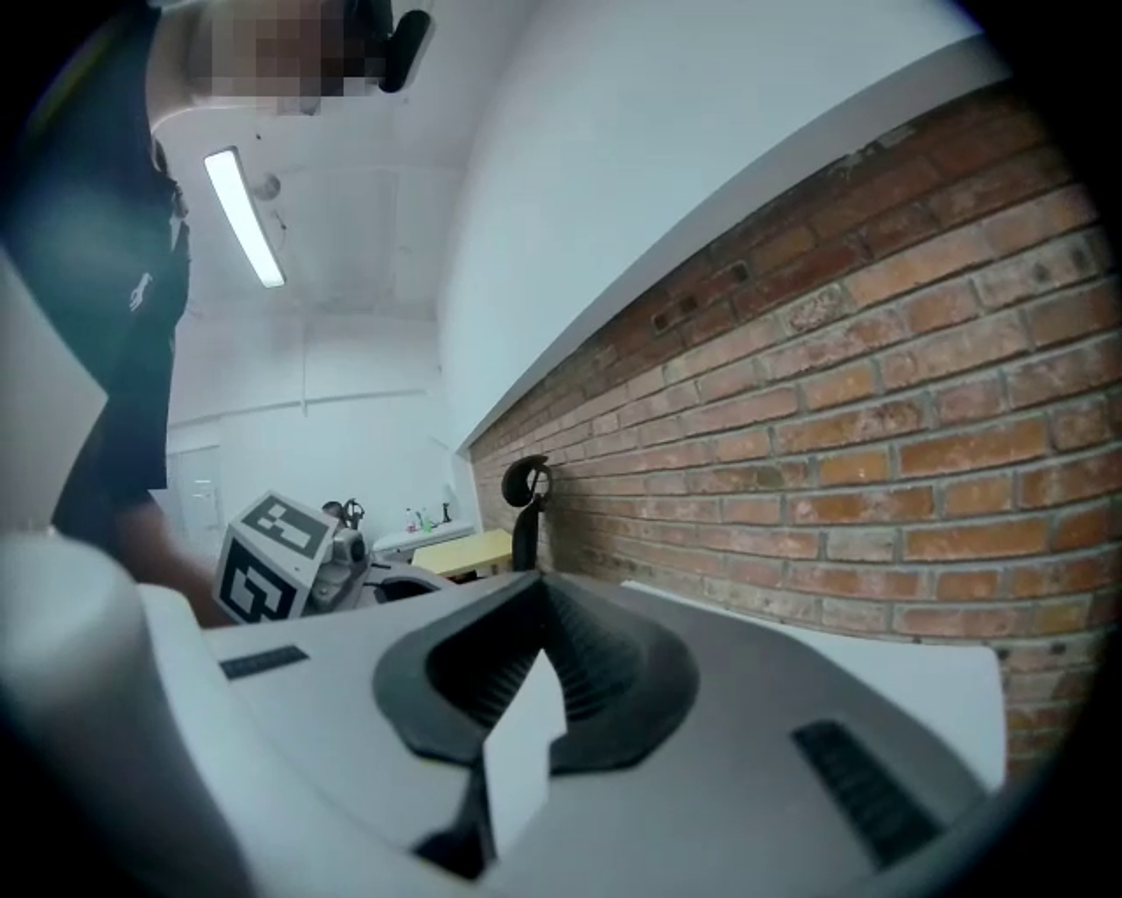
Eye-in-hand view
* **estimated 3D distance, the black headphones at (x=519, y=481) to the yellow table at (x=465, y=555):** 71.1 cm
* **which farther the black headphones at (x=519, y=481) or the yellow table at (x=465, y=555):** The yellow table
